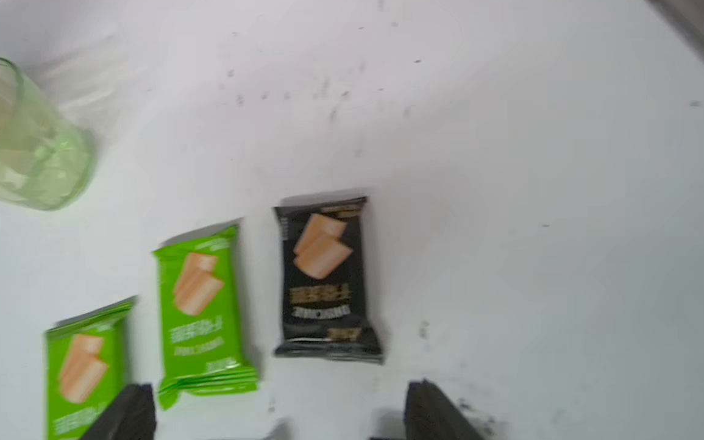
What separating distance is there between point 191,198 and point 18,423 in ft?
0.495

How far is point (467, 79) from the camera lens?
0.263m

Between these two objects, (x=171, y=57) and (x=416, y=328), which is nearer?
(x=416, y=328)

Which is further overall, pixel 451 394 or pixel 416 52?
pixel 416 52

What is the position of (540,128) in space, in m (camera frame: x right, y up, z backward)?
(0.102, 0.050, -0.251)

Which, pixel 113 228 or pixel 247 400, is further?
pixel 113 228

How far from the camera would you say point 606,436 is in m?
0.206

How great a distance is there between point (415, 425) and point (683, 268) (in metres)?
0.186

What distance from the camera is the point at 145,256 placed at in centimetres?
23.8

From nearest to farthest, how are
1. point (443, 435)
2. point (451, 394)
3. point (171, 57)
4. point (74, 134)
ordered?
point (443, 435) < point (451, 394) < point (74, 134) < point (171, 57)

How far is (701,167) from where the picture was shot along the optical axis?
0.240 meters

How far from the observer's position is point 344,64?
274mm

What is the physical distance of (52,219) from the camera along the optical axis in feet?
0.820

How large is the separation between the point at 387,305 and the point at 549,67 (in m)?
0.164

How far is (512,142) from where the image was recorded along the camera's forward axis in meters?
0.249

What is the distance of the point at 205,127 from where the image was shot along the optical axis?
0.265 metres

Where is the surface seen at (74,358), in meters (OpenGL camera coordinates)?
(-0.151, -0.071, -0.207)

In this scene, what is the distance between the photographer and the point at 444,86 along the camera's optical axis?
263 millimetres

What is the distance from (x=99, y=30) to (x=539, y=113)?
334 mm

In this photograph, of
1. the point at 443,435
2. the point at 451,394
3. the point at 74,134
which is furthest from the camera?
the point at 74,134

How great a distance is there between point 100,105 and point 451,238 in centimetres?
26.1

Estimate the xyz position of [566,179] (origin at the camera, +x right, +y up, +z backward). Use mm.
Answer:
(109, 22, -241)

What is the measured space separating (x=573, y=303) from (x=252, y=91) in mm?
213
